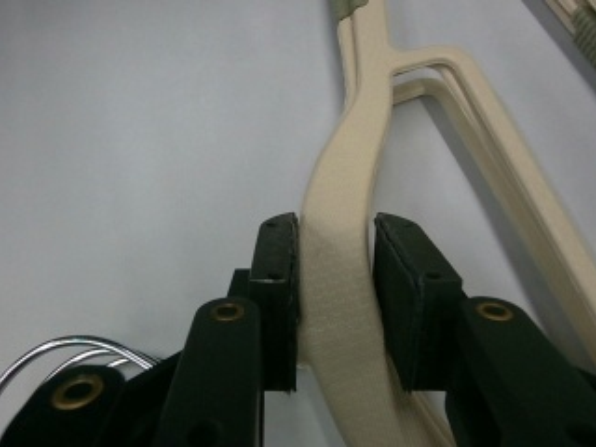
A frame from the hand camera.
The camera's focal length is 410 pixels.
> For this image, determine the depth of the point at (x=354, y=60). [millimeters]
129mm.
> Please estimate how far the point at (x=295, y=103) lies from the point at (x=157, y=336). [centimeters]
9.3cm.
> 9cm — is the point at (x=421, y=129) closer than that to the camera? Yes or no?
No.
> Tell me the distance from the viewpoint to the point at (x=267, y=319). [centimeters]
7.3cm.
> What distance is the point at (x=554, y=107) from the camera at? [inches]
5.2in.
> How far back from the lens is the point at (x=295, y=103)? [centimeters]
15.0cm.
